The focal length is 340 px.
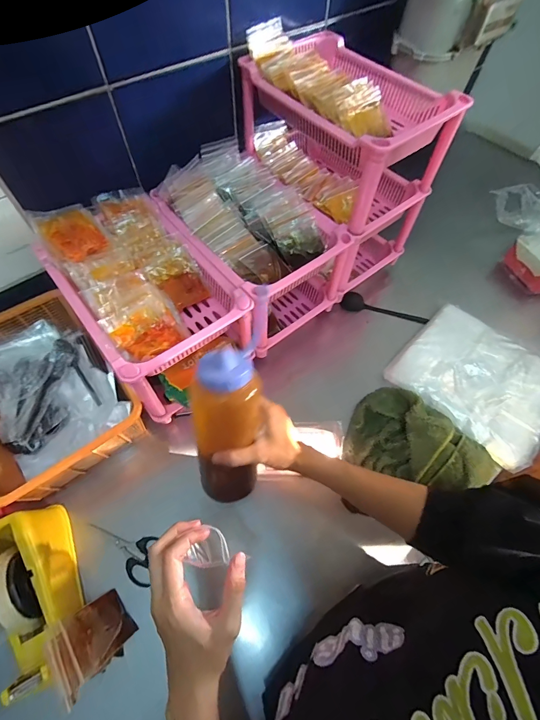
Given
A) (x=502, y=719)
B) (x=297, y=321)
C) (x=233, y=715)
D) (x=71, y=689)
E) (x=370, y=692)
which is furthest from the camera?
(x=297, y=321)

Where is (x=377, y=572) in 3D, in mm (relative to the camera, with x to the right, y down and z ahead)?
(152, 300, 478)

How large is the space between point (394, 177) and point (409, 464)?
0.52 m

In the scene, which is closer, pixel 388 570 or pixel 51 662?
pixel 51 662

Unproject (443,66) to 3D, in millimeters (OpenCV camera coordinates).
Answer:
(319, -539, 623)

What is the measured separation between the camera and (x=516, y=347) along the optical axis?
2.047 feet

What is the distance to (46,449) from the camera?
1.700 ft

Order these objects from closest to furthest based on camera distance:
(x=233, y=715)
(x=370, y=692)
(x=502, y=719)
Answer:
(x=502, y=719), (x=370, y=692), (x=233, y=715)

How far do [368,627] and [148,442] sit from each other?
0.41 meters

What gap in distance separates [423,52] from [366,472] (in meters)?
0.75

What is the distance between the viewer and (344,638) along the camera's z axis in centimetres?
30.8

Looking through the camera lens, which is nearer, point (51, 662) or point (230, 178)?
point (51, 662)

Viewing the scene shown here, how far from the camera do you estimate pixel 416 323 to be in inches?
27.53

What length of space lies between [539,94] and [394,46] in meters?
0.57

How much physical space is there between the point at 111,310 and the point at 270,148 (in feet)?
1.49

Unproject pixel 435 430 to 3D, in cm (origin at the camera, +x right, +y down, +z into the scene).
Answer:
(25.3, 10.7, 51.9)

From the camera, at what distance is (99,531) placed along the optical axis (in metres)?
0.50

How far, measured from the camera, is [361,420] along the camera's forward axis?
569mm

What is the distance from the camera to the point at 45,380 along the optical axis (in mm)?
554

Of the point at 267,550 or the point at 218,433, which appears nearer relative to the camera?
the point at 218,433

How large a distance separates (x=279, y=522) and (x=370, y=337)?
391 millimetres

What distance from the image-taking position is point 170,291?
51.6 centimetres

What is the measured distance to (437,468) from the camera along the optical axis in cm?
50.3
